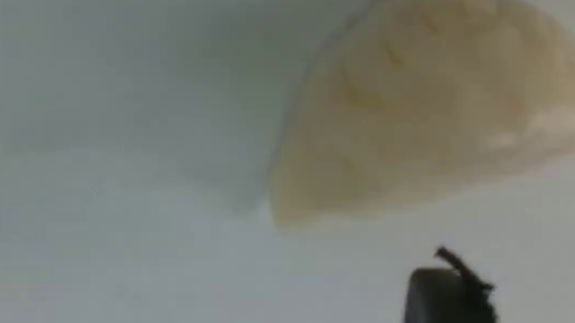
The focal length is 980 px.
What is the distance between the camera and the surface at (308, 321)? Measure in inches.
6.8 in
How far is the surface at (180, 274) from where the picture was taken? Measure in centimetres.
16.7 cm
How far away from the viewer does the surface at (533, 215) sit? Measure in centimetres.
17.4 cm
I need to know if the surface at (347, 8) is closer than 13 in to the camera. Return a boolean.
True
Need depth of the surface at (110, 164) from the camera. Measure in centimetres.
16.3 cm
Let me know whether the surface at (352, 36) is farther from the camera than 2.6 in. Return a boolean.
True
